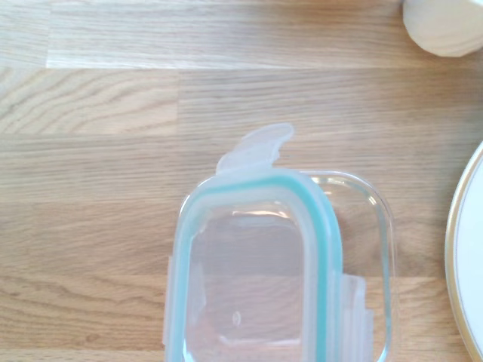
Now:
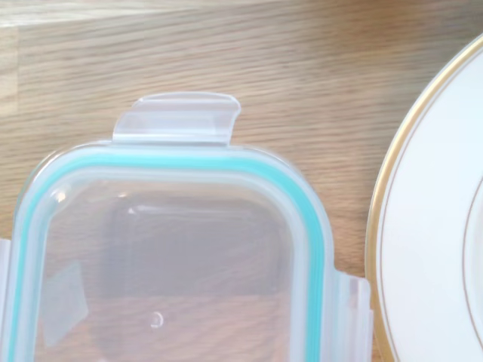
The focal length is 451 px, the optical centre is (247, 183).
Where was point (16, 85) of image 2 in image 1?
[176, 113]
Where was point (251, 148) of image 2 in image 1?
[355, 171]
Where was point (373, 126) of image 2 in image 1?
[443, 160]
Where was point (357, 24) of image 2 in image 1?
[433, 88]
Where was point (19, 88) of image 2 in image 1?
[178, 116]
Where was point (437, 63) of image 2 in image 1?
out of view
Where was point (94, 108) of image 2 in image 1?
[237, 135]
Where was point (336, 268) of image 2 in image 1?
[416, 261]
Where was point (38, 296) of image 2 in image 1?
[195, 272]
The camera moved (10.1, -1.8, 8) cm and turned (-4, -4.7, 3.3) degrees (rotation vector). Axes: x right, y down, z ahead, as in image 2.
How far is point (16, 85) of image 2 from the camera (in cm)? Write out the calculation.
Same point in image 1: (176, 113)
Lens distortion: small
Corrected for the turn = (176, 113) rotated by (4, 4.7, -3.3) degrees = (208, 84)
Shift in x = 208 − 16 = 192 px
Pixels from centre = 208 − 247 = -39 px
Depth = (focal length × move right − pixels from centre × move ahead) ÷ shift = (451 × 10.1 − (-39) × 8) ÷ 192 = (4555.1 − (-312)) ÷ 192 = 4867.1 ÷ 192 = 25.3 cm
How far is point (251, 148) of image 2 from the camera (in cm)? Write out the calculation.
Same point in image 1: (355, 171)
Lens distortion: small
Corrected for the turn = (355, 171) rotated by (4, 4.7, -3.3) degrees = (394, 131)
Shift in x = 394 − 251 = 143 px
Pixels from centre = 394 − 247 = 147 px
Depth = (focal length × move right − pixels from centre × move ahead) ÷ shift = (451 × 10.1 − 147 × 8) ÷ 143 = (4555.1 − 1176) ÷ 143 = 3379.1 ÷ 143 = 23.6 cm
